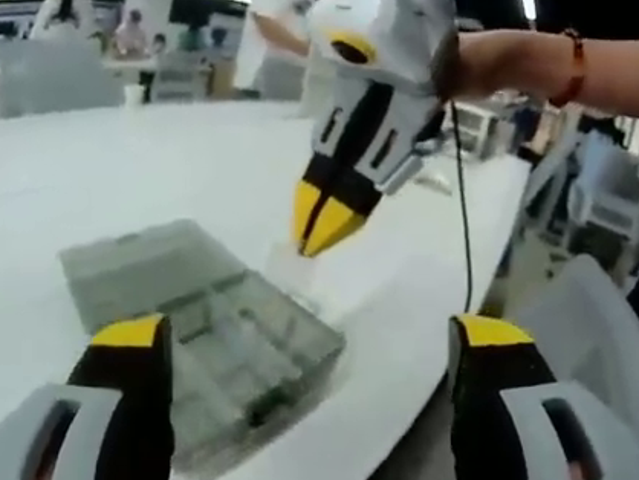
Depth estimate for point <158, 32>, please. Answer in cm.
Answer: approximately 348.9 cm
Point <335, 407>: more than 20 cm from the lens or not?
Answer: yes
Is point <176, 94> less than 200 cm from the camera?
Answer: no
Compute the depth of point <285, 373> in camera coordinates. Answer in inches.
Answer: approximately 8.3 in
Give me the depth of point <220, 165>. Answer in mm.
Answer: approximately 623 mm
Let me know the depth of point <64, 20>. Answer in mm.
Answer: approximately 1340 mm
